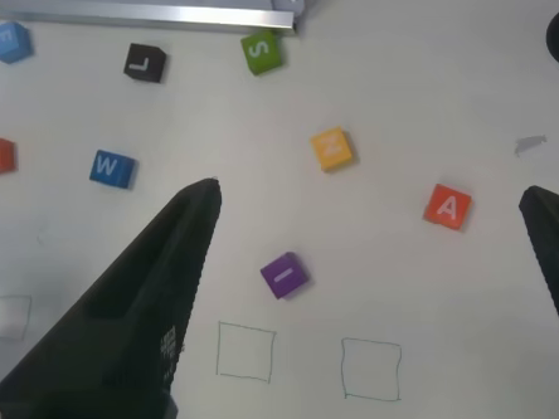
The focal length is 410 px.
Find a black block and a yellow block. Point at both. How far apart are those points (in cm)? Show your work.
Black block: pixel (146, 57), depth ≈ 37.6 cm
Yellow block: pixel (331, 146), depth ≈ 34.9 cm
Offset across the image ≈ 19.3 cm
Depth offset = 37.6 - 34.9 = 2.7 cm
Total distance = √(offset across the image² + depth offset²) = √(19.3² + 2.7²) = 19.5 cm
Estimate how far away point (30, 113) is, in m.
0.404
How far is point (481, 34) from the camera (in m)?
0.360
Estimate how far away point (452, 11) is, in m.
0.364
